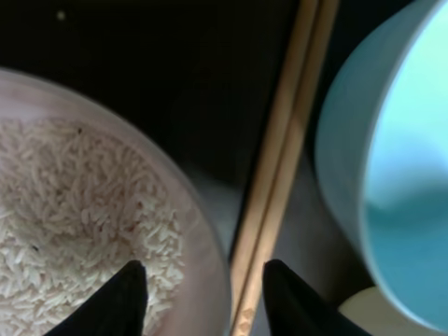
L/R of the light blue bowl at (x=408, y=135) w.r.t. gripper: right
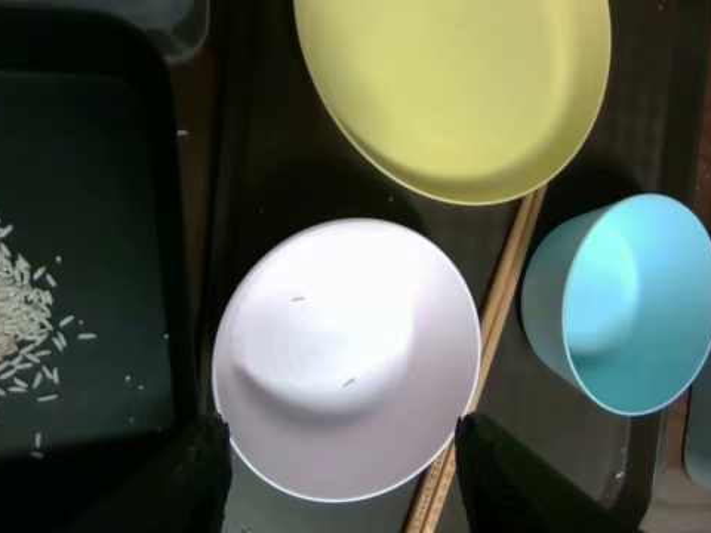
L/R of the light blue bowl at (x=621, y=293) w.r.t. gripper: right
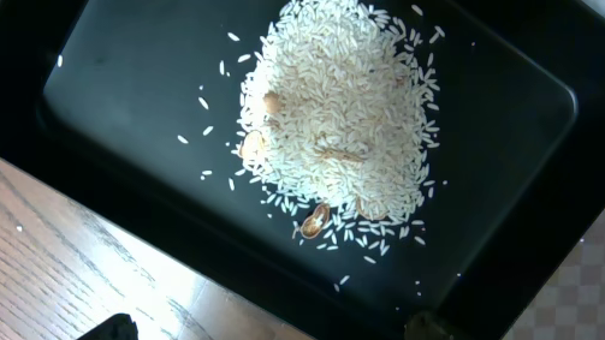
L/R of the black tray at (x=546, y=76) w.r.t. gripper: right
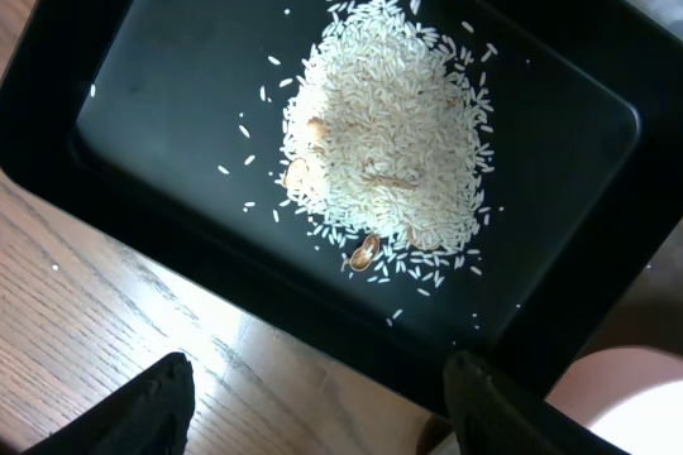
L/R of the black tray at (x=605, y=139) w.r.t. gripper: right
